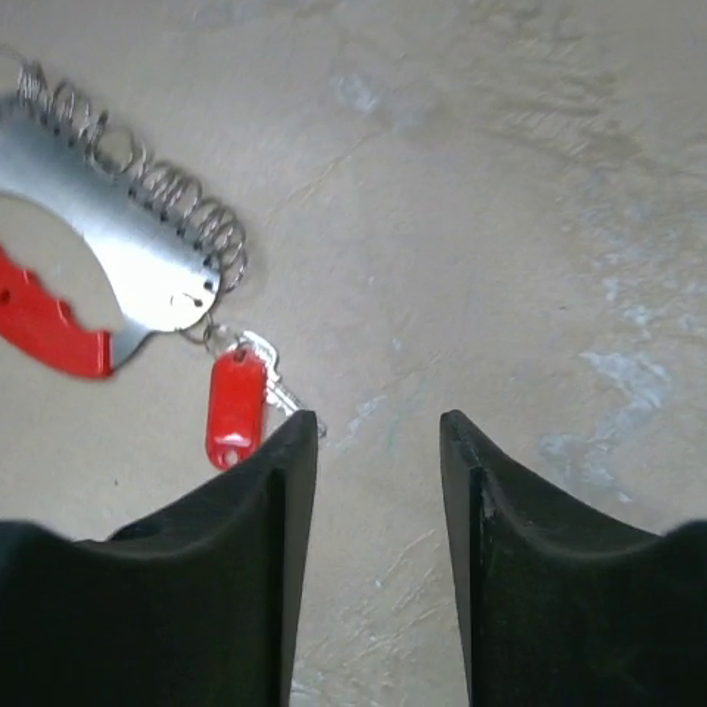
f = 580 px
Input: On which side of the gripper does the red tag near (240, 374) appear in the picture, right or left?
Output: Left.
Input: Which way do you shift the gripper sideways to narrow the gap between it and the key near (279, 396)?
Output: Left.
